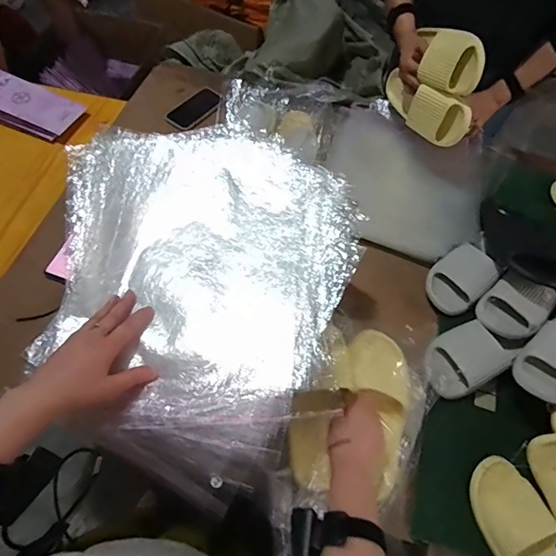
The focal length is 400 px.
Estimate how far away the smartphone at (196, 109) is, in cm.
109.9
